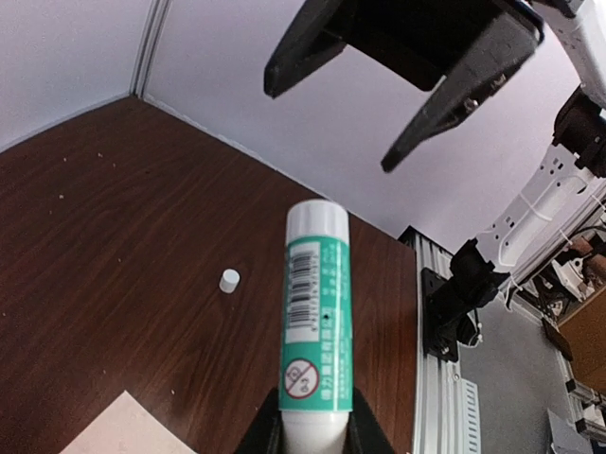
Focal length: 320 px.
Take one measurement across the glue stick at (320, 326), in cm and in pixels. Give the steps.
Actual size ≈ 1.9 cm
Endpoints: (282, 326), (351, 326)
Size in pixels = 351 − 282 = 69 px
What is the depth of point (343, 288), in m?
0.088
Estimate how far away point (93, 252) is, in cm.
30.8
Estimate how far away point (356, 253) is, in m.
0.538
